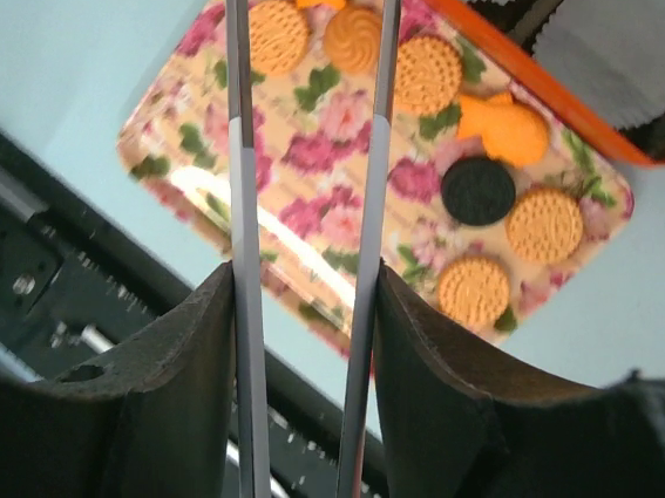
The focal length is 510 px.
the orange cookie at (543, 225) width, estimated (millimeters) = 48
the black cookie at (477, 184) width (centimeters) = 5
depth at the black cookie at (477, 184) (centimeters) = 32
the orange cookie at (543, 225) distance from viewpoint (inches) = 13
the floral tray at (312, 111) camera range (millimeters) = 341
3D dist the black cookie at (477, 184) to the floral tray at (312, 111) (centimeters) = 12
